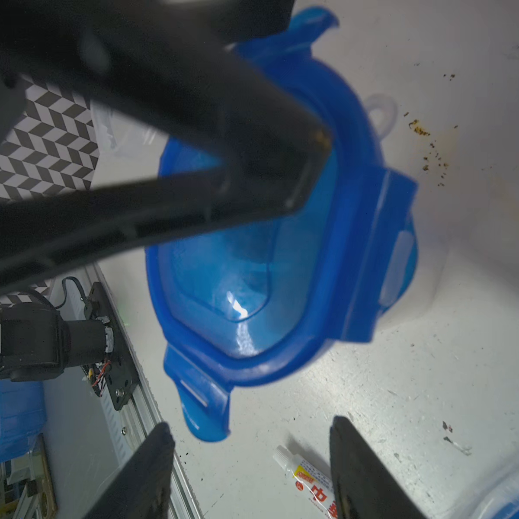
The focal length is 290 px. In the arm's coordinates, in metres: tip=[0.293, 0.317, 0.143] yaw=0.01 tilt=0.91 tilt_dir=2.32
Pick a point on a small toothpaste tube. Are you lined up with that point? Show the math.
Small toothpaste tube: pixel (313, 485)
Going straight down, the gripper lands at: (365, 380)
Error right in the image ≈ -0.041 m
Error up in the image ≈ -0.073 m
Image right, in the arm's axes = (cos(yaw), sin(yaw)) = (cos(0.01), sin(0.01)) = (1.000, 0.010)
Image up, in the arm's axes = (-sin(yaw), cos(yaw)) = (-0.010, 1.000)
Move = error right × image right + error up × image up = -0.041 × (1.000, 0.010) + (-0.073) × (-0.010, 1.000) = (-0.040, -0.073) m
Target = tip + move = (0.293, 0.317) + (-0.040, -0.073) = (0.253, 0.244) m
Distance to move = √((-0.040)² + (-0.073)²) = 0.083 m
Lined up (within 0.02 m)? 0.083 ≥ 0.02, so no
